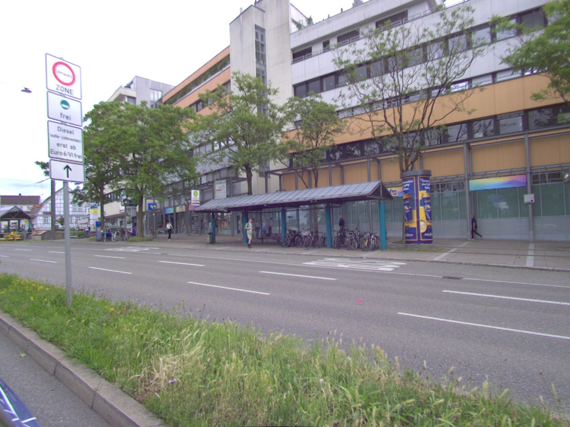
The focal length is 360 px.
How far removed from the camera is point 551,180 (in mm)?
21661

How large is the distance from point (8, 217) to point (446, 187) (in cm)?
6941

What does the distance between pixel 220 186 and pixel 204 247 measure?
10.8 m

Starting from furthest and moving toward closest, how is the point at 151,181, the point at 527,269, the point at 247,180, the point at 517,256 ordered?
the point at 247,180
the point at 151,181
the point at 517,256
the point at 527,269

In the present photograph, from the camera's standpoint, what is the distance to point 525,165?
23607 millimetres

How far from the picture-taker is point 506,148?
24.3 meters

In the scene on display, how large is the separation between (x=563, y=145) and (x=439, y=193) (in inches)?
305

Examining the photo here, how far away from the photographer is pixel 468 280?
35.7ft

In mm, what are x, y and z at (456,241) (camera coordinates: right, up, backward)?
(11746, -1841, -24418)

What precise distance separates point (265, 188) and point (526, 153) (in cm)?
2002

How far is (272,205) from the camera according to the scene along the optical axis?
70.6 feet

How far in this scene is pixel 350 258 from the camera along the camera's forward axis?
683 inches

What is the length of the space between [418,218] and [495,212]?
9443mm

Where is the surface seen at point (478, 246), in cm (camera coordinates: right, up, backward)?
(1117, -185, -2062)

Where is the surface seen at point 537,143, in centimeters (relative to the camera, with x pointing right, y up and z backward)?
(1642, 441, -2324)

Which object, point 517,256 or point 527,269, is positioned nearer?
point 527,269

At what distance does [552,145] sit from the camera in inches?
900

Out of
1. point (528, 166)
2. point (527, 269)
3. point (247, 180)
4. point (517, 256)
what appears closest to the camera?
point (527, 269)

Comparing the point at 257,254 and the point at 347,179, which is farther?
the point at 347,179

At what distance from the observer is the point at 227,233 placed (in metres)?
40.6

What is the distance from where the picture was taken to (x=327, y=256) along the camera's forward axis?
1831cm

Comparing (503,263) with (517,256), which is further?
(517,256)

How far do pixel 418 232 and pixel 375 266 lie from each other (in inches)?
216
